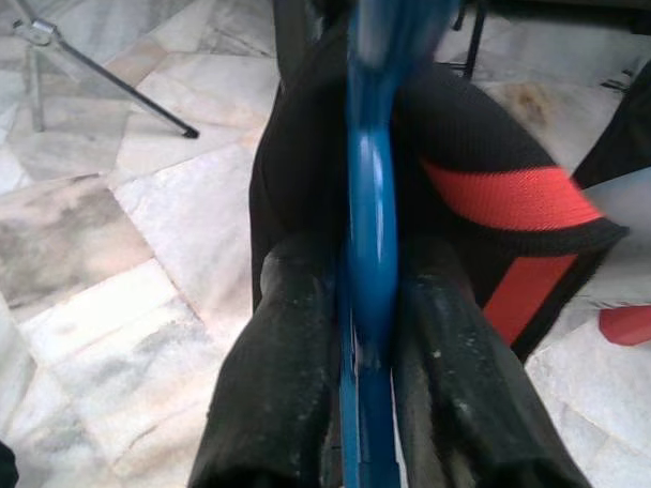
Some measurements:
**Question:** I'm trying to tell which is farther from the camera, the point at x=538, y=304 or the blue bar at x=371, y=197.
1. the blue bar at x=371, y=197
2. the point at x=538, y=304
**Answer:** 2.

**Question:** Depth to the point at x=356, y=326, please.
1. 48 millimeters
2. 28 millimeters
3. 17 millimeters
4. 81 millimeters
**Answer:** 4.

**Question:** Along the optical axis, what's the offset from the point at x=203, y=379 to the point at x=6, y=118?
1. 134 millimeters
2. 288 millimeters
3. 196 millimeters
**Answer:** 2.

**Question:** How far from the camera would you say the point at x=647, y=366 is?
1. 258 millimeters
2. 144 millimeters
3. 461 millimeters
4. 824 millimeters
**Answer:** 4.

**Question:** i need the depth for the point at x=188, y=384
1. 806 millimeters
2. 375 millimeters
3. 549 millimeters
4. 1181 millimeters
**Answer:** 1.

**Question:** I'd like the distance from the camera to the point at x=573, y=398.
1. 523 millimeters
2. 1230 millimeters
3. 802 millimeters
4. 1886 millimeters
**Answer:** 3.

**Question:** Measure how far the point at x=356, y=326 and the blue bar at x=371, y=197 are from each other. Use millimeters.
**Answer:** 24 millimeters

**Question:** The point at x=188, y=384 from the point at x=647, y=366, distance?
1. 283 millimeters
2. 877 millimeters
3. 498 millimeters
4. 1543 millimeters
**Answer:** 2.

